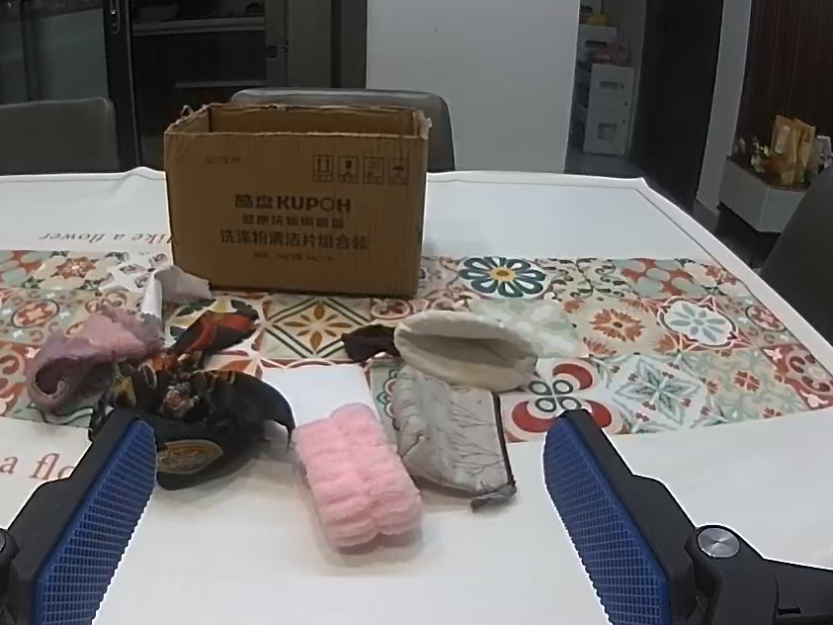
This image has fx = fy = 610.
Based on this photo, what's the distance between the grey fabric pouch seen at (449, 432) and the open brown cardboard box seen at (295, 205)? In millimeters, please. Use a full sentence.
A straight line from the grey fabric pouch seen at (449, 432) to the open brown cardboard box seen at (295, 205) would be 247 mm long.
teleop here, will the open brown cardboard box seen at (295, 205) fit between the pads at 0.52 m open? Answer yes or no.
yes
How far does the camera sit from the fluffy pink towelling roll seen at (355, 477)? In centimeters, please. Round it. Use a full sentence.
The distance from the camera to the fluffy pink towelling roll seen at (355, 477) is 31 cm.
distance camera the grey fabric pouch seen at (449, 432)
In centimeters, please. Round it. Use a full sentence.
The z-distance from the camera to the grey fabric pouch seen at (449, 432) is 38 cm.
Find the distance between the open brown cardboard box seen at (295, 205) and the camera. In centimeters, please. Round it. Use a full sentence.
The distance between the lens and the open brown cardboard box seen at (295, 205) is 53 cm.
